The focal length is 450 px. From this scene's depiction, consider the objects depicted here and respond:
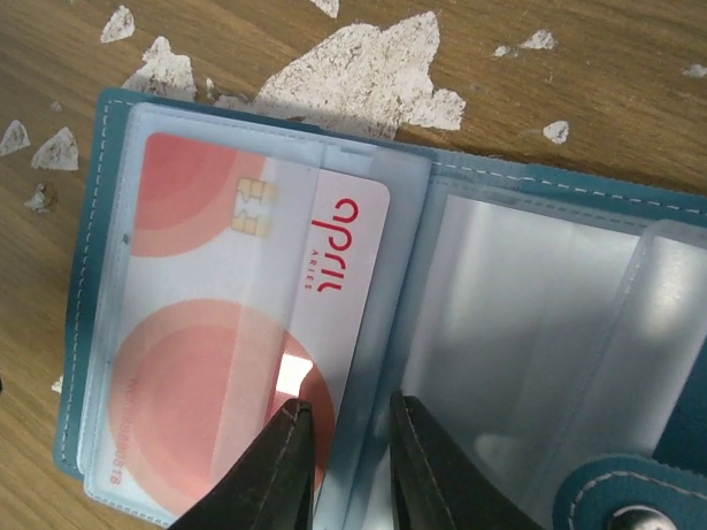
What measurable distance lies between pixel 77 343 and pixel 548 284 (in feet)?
0.371

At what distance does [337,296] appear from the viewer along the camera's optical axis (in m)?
0.090

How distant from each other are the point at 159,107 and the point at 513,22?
7.5 cm

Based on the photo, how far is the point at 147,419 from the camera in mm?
102

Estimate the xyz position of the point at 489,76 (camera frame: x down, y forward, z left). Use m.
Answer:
(-0.038, 0.091, -0.027)

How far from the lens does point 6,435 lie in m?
0.137

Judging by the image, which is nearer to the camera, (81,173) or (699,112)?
(699,112)

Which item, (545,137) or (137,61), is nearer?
(545,137)

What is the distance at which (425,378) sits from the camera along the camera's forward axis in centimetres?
8.9

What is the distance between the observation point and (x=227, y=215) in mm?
92

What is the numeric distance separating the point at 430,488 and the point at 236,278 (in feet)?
0.179

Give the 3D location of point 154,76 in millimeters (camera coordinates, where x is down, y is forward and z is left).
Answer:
(-48, 114, 51)

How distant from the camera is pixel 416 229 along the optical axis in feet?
0.285

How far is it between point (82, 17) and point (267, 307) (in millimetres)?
97

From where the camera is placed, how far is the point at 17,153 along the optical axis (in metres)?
0.128

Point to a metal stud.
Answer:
[625, 515]

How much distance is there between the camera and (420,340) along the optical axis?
89 mm

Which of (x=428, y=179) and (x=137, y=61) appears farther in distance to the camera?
(x=137, y=61)
